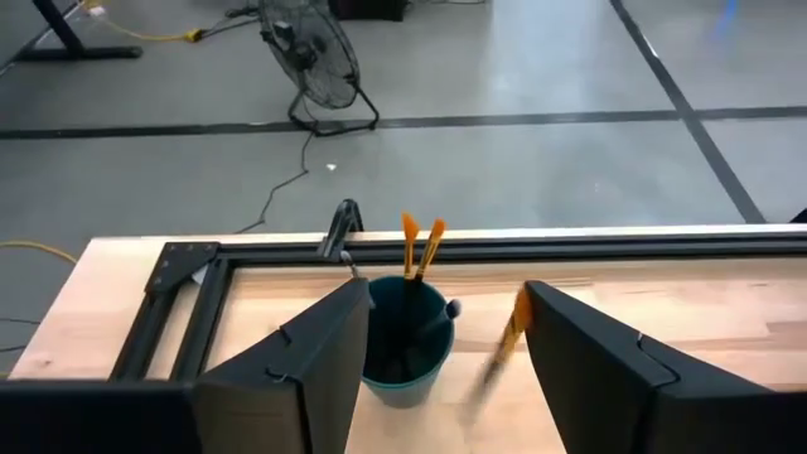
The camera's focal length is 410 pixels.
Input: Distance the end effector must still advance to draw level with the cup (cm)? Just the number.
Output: 17.9
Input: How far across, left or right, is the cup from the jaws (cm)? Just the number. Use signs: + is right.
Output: -0.9
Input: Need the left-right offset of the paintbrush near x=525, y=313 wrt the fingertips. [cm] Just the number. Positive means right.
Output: 1.9
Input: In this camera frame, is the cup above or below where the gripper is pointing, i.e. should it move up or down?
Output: down
